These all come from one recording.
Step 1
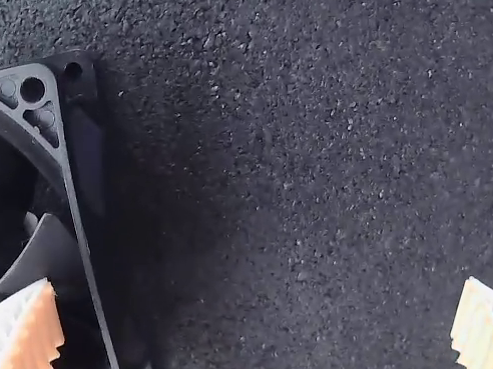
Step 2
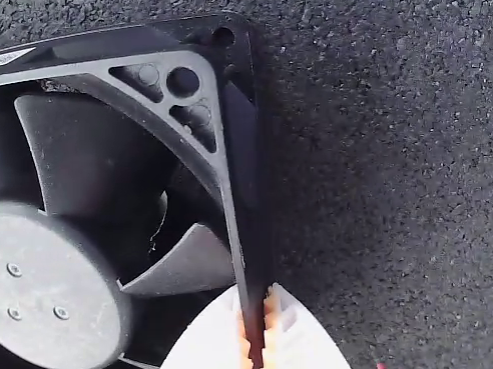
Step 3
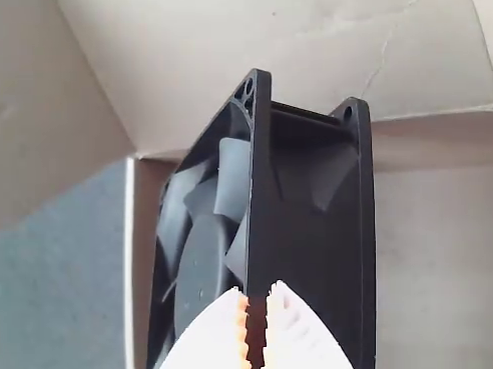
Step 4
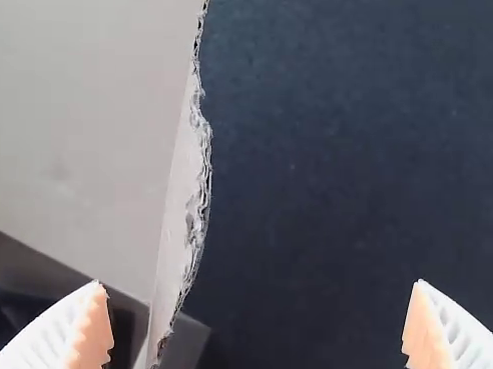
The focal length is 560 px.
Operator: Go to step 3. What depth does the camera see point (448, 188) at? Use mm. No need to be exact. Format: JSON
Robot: {"result_mm": 240}
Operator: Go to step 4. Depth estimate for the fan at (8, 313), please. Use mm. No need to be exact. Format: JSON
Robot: {"result_mm": 271}
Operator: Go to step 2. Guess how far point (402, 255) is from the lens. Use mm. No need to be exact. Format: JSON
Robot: {"result_mm": 119}
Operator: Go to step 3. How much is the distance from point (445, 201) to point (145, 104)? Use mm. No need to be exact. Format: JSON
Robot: {"result_mm": 140}
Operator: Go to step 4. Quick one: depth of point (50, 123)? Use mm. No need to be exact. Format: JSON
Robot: {"result_mm": 192}
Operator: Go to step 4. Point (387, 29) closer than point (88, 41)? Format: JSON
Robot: {"result": false}
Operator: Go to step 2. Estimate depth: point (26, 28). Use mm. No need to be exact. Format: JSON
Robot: {"result_mm": 107}
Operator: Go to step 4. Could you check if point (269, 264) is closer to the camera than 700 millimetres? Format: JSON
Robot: {"result": true}
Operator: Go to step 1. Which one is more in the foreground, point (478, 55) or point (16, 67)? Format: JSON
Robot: {"result": "point (16, 67)"}
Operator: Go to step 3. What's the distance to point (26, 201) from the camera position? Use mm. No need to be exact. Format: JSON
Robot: {"result_mm": 212}
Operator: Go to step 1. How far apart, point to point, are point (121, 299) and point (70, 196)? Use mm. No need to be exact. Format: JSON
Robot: {"result_mm": 49}
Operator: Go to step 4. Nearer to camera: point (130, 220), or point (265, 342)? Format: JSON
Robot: {"result": "point (130, 220)"}
